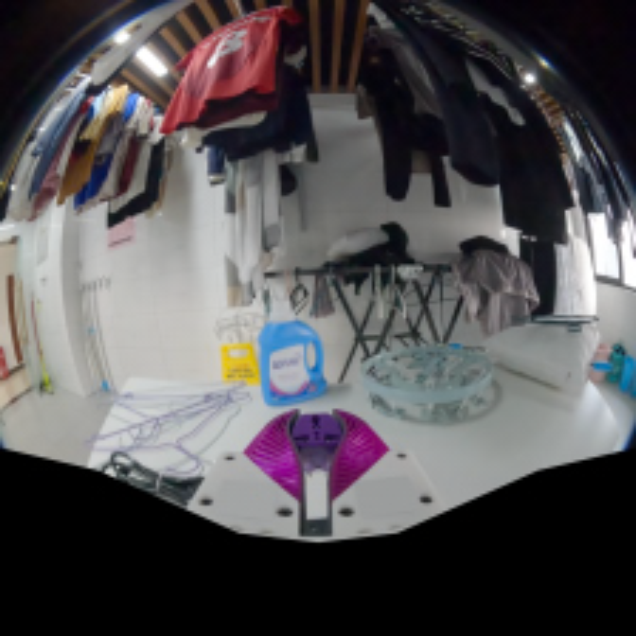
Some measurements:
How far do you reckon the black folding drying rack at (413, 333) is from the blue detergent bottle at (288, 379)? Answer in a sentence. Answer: The real-world distance between the black folding drying rack at (413, 333) and the blue detergent bottle at (288, 379) is approximately 131 cm.
